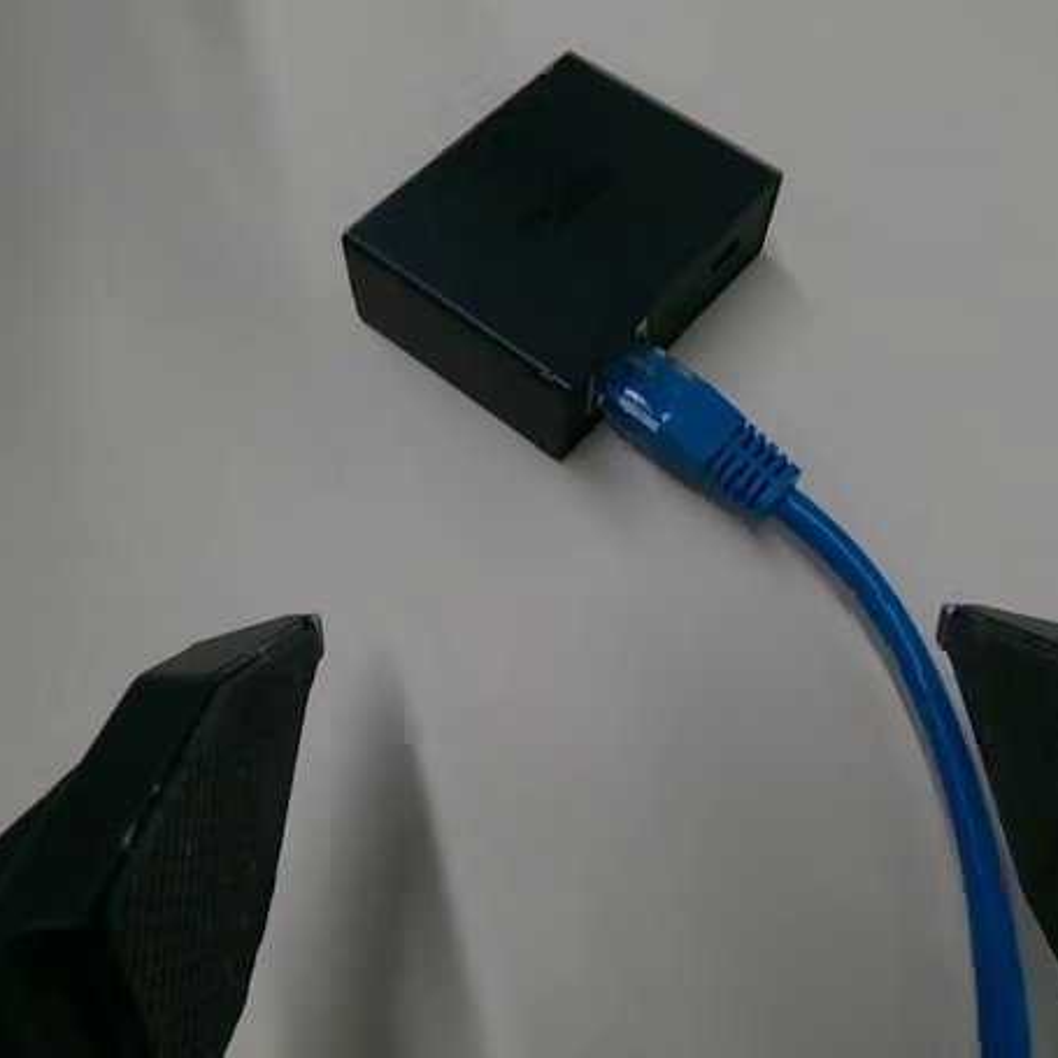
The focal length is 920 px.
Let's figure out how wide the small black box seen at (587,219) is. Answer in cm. 5.6 cm
